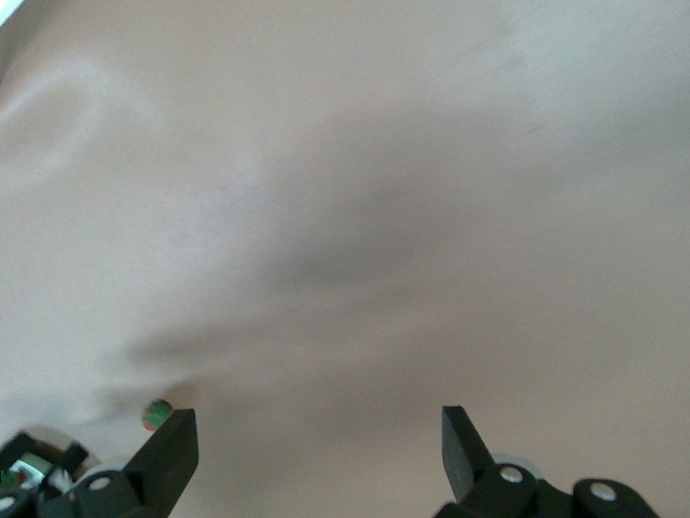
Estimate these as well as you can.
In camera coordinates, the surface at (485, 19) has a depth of 0.271 metres.
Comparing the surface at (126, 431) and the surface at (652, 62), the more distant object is the surface at (126, 431).
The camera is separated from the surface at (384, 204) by 0.330 metres.
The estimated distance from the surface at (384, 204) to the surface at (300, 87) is 0.109 metres.
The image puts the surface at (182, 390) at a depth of 0.454 metres.
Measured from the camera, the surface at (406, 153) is 0.312 metres away.
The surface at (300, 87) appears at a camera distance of 0.314 metres.
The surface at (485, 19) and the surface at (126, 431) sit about 0.561 metres from each other.
